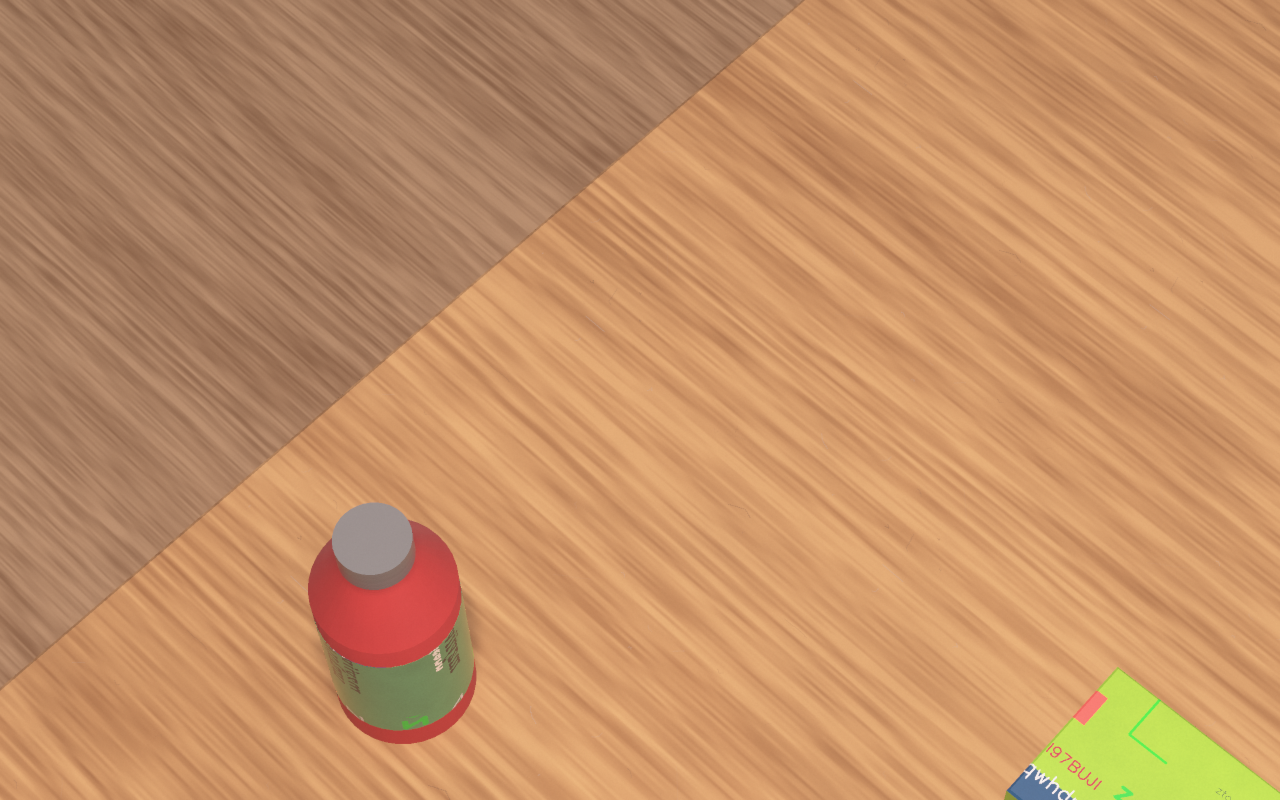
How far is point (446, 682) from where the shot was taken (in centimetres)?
107.3

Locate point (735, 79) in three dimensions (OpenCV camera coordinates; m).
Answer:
(0.044, -0.149, 1.265)

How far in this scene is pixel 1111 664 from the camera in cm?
111.7

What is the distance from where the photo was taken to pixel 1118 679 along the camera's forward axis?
89.8cm

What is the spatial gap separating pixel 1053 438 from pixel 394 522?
31.4cm

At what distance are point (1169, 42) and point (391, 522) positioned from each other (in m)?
0.478

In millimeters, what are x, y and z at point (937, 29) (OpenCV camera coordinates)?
(140, -174, 1276)

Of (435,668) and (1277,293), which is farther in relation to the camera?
(1277,293)

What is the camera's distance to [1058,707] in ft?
3.637

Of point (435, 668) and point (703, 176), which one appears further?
point (703, 176)

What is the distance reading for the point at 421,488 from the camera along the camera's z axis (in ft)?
3.818

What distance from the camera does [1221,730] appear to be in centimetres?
110.2

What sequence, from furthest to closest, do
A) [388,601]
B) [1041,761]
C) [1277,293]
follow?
[1277,293] > [388,601] > [1041,761]

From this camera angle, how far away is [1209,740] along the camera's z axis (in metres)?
0.886

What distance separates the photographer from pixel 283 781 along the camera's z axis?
1100mm

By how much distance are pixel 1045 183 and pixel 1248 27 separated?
13.3 cm

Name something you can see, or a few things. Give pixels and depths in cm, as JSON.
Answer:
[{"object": "bottle", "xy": [393, 625], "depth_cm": 102.2}]
